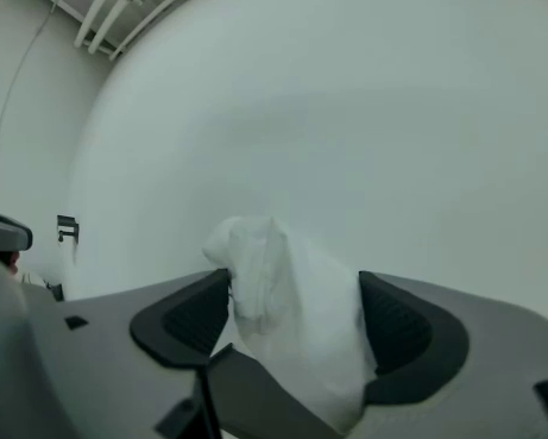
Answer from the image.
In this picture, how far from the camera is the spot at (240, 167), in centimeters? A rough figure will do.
The camera is 24 centimeters from the spot at (240, 167).

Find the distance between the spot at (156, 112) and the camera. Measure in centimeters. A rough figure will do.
39 centimeters.

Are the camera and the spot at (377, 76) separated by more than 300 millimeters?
No.

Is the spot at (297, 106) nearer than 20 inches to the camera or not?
Yes.

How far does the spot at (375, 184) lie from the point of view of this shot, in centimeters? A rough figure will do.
I'd say 17 centimeters.

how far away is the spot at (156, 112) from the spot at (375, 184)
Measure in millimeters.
I'd say 540 millimeters.

